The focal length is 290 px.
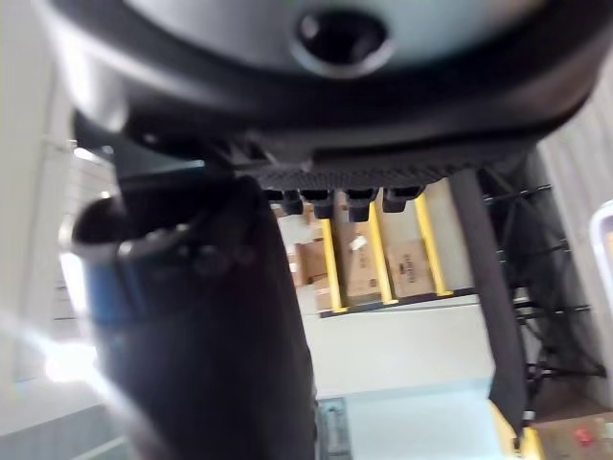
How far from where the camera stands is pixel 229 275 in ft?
0.20

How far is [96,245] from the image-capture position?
0.05 metres

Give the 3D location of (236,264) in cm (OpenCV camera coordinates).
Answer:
(-1.6, 0.6, 6.2)

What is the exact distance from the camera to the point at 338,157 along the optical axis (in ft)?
0.20

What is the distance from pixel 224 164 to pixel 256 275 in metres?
0.03

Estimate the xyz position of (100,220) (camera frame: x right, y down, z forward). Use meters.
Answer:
(-0.041, -0.003, 0.056)

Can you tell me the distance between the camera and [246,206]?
6.5cm

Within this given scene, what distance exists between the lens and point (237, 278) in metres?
0.06

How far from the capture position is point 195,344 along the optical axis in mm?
58

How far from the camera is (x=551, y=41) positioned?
0.05 metres

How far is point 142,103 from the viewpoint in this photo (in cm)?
5.1

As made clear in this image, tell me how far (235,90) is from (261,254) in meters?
0.04

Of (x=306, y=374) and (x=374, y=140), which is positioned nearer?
(x=374, y=140)

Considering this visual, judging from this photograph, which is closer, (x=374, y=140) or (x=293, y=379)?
(x=374, y=140)

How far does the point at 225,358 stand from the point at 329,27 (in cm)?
6.4

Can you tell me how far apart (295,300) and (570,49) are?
7.7 cm

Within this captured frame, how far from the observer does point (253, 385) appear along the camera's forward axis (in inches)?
2.63

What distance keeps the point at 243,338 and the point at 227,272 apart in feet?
0.05

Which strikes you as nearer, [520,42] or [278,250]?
[520,42]

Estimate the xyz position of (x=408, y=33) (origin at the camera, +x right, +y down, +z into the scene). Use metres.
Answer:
(0.015, -0.031, 0.044)

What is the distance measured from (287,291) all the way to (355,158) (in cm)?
3.8
